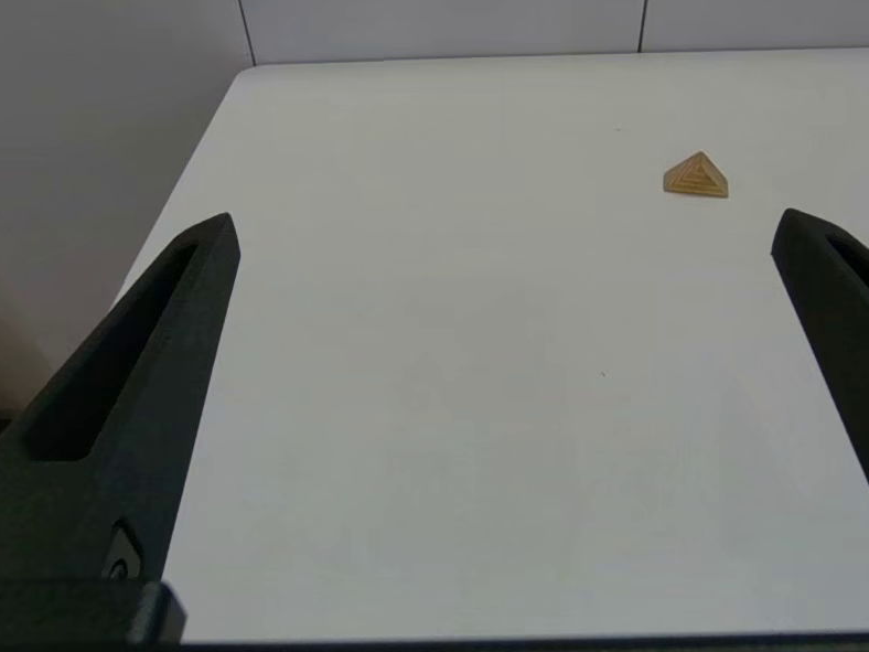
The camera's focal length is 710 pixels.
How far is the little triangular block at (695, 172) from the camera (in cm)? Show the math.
True size ≈ 4.1 cm
Edge pixels: (668, 170), (723, 175)
Apparent size = √((723 − 668)² + (175 − 170)²) = 55 px
Distance from the camera = focal length × true size ÷ apparent size = 710 × 4.1 ÷ 55 = 52.9 cm
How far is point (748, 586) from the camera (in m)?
0.319
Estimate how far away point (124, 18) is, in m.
0.700
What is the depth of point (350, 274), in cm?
48.1
